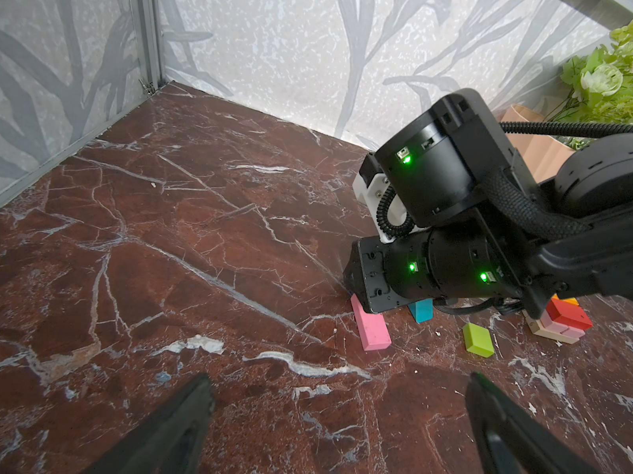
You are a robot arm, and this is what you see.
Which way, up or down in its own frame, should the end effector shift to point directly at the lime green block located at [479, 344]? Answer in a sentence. In the tool frame, pointing straight at the lime green block located at [479, 344] requires the gripper to move down.
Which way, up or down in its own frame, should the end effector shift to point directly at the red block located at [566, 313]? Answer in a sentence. In the tool frame, pointing straight at the red block located at [566, 313] requires the gripper to move down.
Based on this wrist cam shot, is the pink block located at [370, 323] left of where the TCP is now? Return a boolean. False
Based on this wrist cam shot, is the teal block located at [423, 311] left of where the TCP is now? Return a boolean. False
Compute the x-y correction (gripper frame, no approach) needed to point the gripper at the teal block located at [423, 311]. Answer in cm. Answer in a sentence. To center the teal block located at [423, 311] on the tool axis, the gripper moves 11.2 cm right and 14.8 cm down.
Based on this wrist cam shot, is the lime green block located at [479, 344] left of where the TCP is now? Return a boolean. False
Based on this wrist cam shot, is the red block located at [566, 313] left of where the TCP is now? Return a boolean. False
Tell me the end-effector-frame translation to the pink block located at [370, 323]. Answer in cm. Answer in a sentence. Measured from the fingertips in the end effector's frame, the pink block located at [370, 323] lies 3.8 cm right, 12.8 cm down and 16.3 cm forward.
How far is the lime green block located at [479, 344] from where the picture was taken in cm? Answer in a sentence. The lime green block located at [479, 344] has a depth from the camera of 33.0 cm.
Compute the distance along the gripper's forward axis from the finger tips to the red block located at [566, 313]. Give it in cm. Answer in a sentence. The approach-axis offset between the TCP and the red block located at [566, 313] is 22.9 cm.
